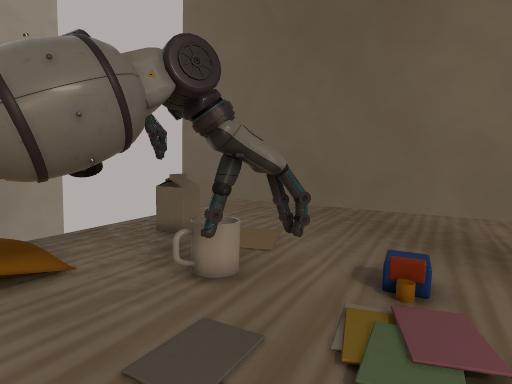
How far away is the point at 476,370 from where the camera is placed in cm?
32.0

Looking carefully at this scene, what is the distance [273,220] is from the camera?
1152 millimetres

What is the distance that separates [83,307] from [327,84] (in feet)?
6.54

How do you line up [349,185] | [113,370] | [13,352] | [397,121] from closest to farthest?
1. [113,370]
2. [13,352]
3. [397,121]
4. [349,185]

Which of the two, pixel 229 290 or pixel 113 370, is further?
pixel 229 290

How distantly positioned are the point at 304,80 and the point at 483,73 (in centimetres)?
98.2

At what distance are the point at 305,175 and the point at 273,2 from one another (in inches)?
45.91

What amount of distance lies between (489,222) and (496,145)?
0.80 meters

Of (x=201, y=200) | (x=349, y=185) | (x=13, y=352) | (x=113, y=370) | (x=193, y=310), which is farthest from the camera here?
(x=201, y=200)

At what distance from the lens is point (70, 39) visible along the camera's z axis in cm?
34.5

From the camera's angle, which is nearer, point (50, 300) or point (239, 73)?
point (50, 300)

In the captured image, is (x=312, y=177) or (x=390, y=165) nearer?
(x=390, y=165)

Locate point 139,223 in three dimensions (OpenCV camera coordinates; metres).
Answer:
(-0.359, 0.097, 1.043)

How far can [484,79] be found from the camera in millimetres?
1791

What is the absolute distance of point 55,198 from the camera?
11.529ft

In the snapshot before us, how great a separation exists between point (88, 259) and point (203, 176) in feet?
6.33

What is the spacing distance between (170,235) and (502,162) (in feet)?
5.87

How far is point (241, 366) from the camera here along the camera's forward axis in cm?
34.0

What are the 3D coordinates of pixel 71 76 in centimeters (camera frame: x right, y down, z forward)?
(-17.5, -11.0, 32.2)

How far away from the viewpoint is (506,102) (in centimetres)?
175.9

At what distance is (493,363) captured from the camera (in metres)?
0.33

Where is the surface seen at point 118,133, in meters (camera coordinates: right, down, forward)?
(-0.149, -0.064, 0.368)

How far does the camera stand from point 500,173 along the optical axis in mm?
1794
